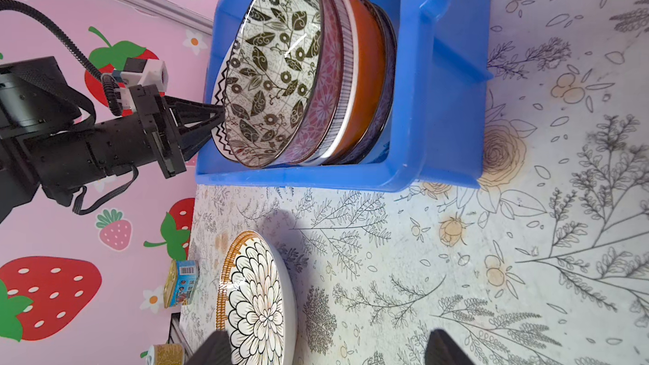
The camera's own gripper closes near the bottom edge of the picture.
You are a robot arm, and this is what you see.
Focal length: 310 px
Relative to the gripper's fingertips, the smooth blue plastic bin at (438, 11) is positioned 0.053 m to the right, 0.087 m up and 0.097 m forward.
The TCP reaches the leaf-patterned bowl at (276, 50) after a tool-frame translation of 0.041 m to the left, 0.057 m up and 0.220 m forward.
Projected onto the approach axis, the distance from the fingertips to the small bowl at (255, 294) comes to 0.255 m.
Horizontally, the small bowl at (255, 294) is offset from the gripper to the left.
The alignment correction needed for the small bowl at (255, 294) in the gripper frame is 0.098 m to the left and 0.249 m down.
